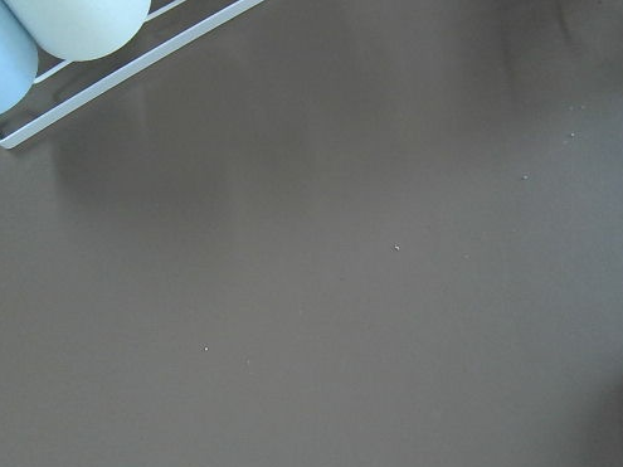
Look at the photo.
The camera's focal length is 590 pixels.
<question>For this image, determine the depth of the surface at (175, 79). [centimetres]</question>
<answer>42.2 cm</answer>
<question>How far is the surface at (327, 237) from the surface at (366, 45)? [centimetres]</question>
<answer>14.1 cm</answer>
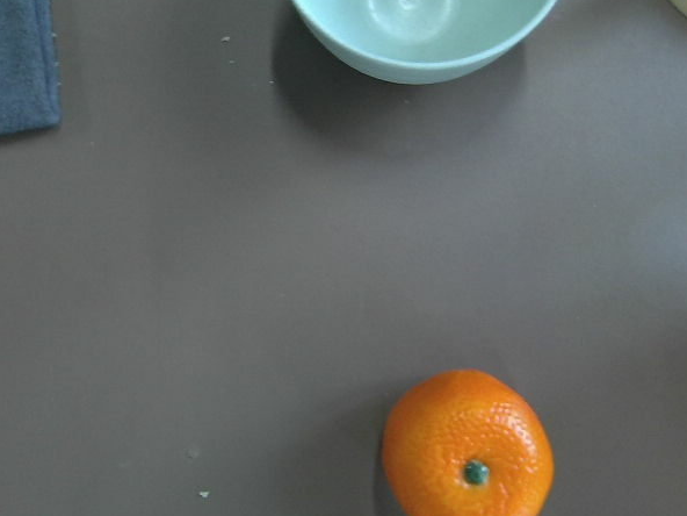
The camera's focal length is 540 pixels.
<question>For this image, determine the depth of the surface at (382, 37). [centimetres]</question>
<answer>28.6 cm</answer>
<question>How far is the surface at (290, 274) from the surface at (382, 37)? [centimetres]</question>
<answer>13.4 cm</answer>
